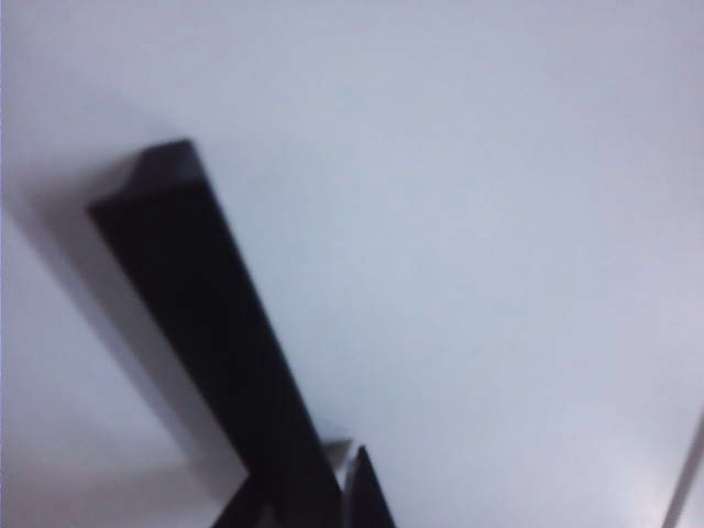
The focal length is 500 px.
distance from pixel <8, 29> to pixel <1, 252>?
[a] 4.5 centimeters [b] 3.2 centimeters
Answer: [b]
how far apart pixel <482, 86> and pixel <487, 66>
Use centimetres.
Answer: 0.3 centimeters.
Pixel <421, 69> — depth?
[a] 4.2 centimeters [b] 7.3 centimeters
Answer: [b]
